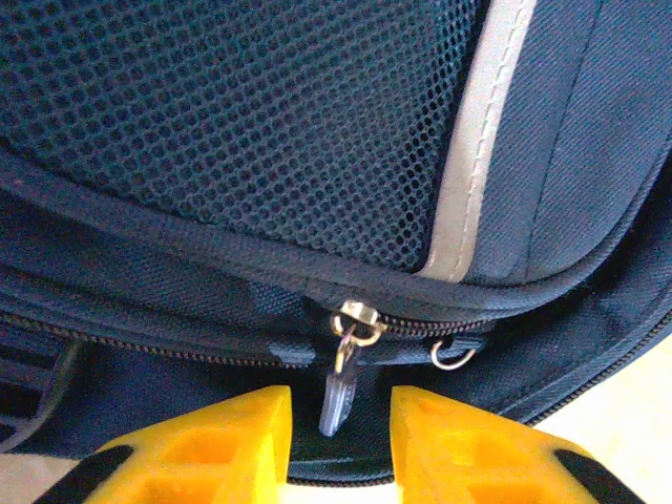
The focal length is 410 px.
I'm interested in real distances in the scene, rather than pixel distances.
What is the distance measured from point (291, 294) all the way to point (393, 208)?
23 millimetres

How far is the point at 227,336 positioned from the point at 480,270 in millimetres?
49

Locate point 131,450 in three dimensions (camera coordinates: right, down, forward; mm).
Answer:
(-32, 31, 64)

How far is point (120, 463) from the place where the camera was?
0.061 m

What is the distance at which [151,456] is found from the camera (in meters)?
0.063

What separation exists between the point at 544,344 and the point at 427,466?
0.178ft

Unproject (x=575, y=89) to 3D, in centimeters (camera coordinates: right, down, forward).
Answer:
(5.3, -3.5, 8.9)

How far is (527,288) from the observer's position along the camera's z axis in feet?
0.278

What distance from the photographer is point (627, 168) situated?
0.314 ft

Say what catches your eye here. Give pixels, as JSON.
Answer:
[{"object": "zipper slider", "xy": [354, 315]}, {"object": "mesh pocket", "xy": [231, 116]}]

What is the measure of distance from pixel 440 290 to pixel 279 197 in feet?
0.109

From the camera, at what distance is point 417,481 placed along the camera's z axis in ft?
0.214

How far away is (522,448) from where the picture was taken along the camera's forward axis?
6.4 centimetres

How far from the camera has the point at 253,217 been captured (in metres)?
0.063

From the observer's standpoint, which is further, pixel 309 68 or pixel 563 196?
pixel 563 196

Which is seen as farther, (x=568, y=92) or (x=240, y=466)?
(x=568, y=92)

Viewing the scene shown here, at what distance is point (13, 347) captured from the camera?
0.238 ft
